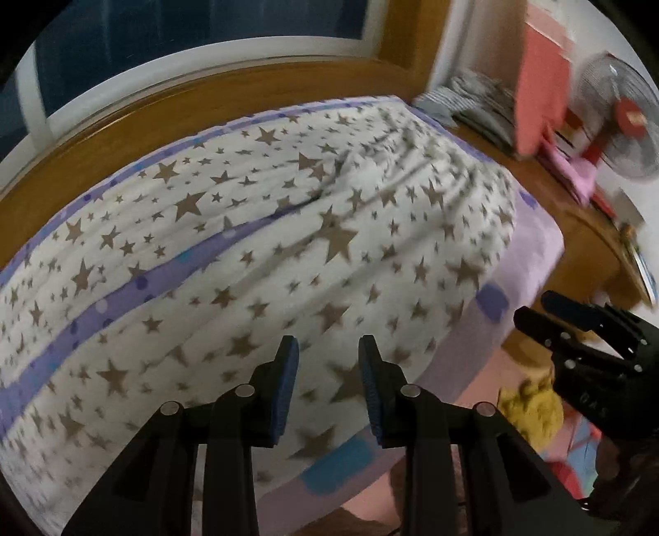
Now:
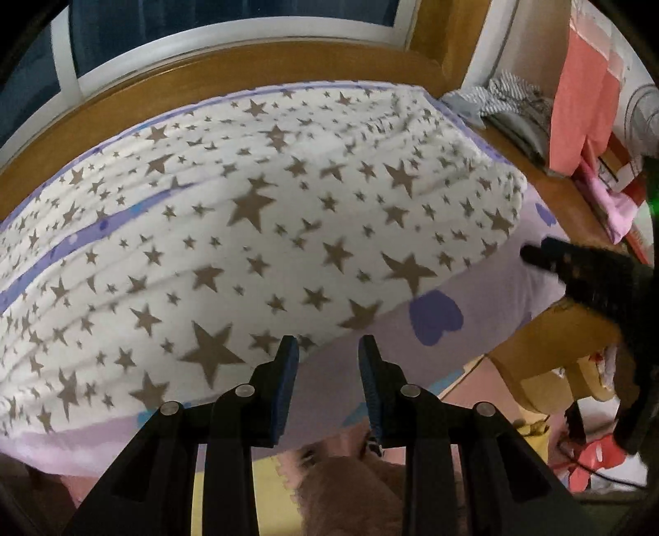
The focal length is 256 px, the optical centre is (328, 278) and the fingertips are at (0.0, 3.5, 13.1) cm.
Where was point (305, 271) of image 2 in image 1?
[405, 290]
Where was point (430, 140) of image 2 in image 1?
[431, 153]
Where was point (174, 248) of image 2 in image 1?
[277, 295]
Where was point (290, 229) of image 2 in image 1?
[374, 256]
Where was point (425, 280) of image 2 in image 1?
[481, 276]
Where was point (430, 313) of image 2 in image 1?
[490, 301]
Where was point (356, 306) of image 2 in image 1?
[450, 308]
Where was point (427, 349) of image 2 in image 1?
[494, 327]
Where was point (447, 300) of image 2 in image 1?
[497, 287]
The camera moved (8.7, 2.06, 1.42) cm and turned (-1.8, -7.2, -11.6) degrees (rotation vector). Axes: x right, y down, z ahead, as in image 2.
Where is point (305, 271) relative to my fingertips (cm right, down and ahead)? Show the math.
Same point in image 1: (405, 290)
Lens distortion: small
Without the rotation = (405, 290) rotated by (1.8, 7.2, 11.6) degrees = (438, 302)
Disparity in x = 438 − 305 = 133 px
Pixels from centre = 438 − 328 = 110 px
Depth = (focal length × move right − pixels from centre × move ahead) ÷ disparity = (256 × 8.7 − 110 × 1.42) ÷ 133 = (2227.2 − 156.2) ÷ 133 = 2071 ÷ 133 = 15.6 cm
Right of the camera = (x − centre x) × depth ÷ focal length = (305 − 328) × 15.6 ÷ 256 = -1.4 cm
Down from the camera = (y − centre y) × depth ÷ focal length = (271 − 278) × 15.6 ÷ 256 = -0.4 cm
From the fingertips = (right, down, depth) − fingertips = (-1.4, -0.4, 15.6) − (0.0, 3.5, 13.1) = (-1.4, -3.9, 2.5) cm
Between the fingers? no
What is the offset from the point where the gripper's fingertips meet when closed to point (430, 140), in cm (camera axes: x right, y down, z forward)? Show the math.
Same point in image 1: (431, 153)
Lens distortion: too large to triangulate
Depth ≈ 24.4 cm
Right of the camera ≈ 11.5 cm
Down from the camera ≈ -15.7 cm
From the fingertips = (right, down, depth) − fingertips = (11.5, -15.7, 24.4) − (0.0, 3.5, 13.1) = (11.5, -19.2, 11.3) cm
Between the fingers? no
